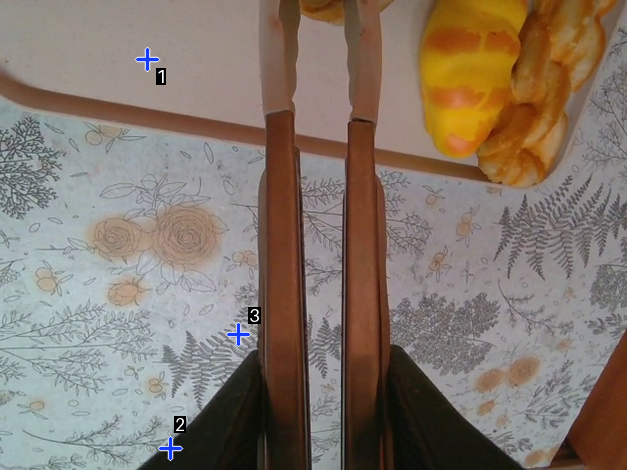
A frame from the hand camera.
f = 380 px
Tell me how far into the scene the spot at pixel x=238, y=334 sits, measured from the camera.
11.3 inches

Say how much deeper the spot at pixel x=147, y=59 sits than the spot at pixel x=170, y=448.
5.9 inches

